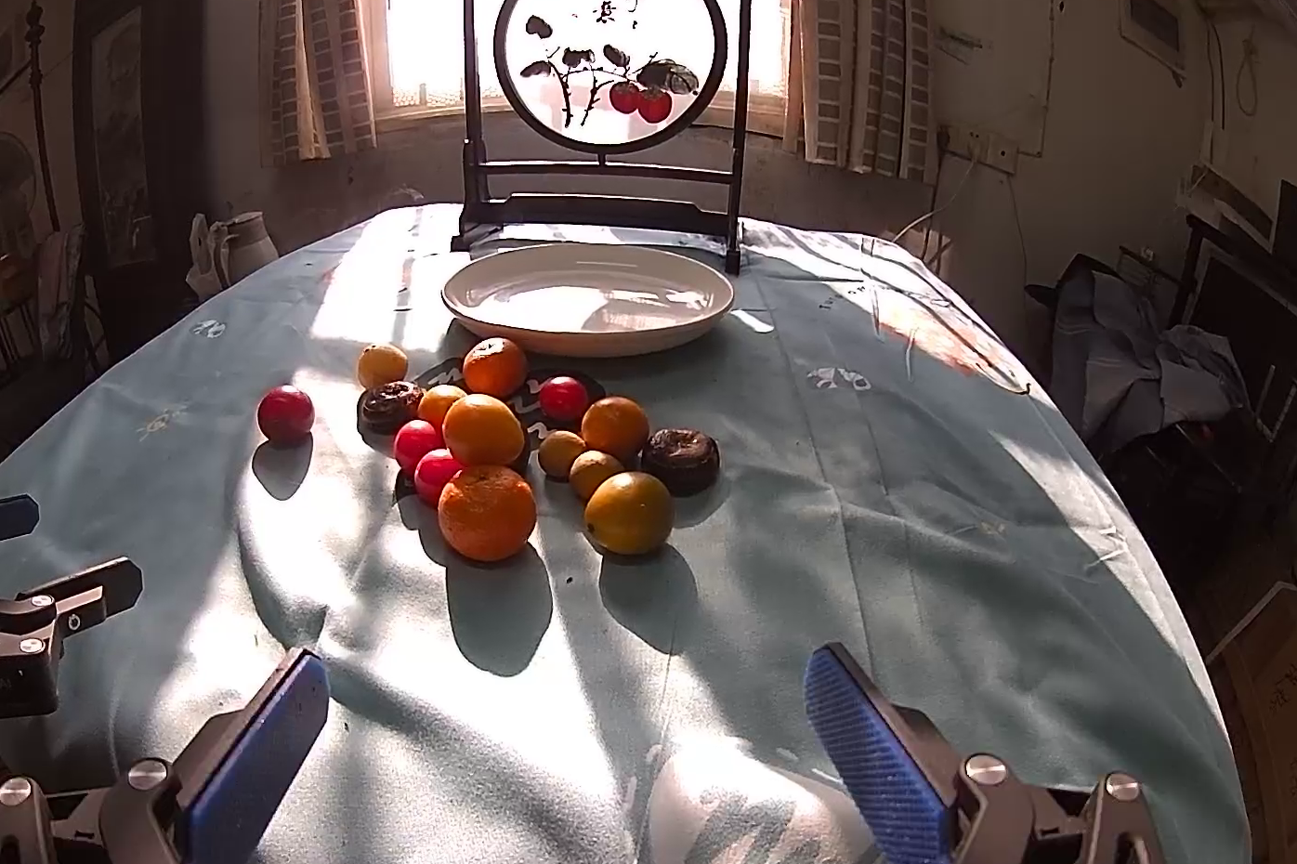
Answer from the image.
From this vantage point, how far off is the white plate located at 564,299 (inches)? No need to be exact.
Around 21 inches.

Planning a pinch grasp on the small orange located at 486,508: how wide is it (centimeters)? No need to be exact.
Probably around 5 centimeters.

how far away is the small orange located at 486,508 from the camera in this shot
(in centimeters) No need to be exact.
It's roughly 25 centimeters from the lens.

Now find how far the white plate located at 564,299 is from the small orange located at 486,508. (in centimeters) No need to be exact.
I get 33 centimeters.

